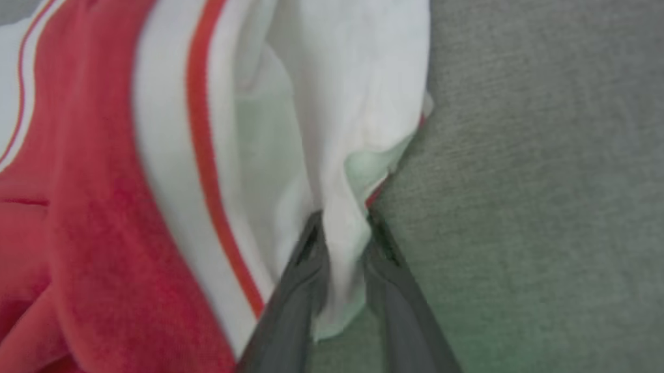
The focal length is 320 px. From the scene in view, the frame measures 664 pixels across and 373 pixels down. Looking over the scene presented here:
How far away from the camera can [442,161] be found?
0.095 meters

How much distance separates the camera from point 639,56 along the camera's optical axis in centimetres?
8.7

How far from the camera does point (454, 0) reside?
10.1 centimetres

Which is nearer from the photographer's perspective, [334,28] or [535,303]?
[535,303]

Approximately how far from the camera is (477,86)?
95 mm

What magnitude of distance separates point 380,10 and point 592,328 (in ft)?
0.355

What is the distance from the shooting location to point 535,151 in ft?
0.292

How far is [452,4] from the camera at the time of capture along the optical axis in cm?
10.1

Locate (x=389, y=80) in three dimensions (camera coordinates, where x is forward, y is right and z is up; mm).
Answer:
(96, 17, 32)

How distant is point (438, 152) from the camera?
95 mm

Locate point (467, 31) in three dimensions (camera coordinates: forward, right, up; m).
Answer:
(0.099, 0.042, 0.048)

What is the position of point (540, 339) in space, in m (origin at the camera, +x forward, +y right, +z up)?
(0.082, 0.057, -0.042)

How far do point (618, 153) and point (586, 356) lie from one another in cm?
5.6

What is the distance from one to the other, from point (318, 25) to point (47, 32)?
0.358 feet

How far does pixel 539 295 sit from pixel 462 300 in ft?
0.067

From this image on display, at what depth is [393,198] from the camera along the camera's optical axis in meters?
0.097

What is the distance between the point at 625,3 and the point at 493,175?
65 millimetres

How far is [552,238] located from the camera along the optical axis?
8.4 centimetres

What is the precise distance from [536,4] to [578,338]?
0.320 feet
